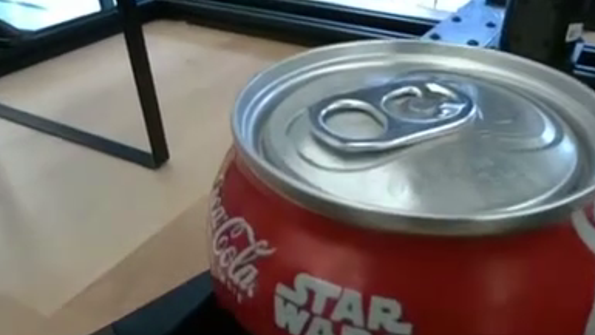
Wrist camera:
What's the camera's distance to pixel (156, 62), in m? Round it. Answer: Depth: 0.39 m.
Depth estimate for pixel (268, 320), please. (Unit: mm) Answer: Somewhere near 70 mm.
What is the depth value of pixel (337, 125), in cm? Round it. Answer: Around 8 cm.
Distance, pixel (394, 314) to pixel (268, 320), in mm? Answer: It's about 19 mm.
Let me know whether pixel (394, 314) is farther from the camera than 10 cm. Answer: no
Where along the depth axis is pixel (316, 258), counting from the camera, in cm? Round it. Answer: I'd say 7 cm.
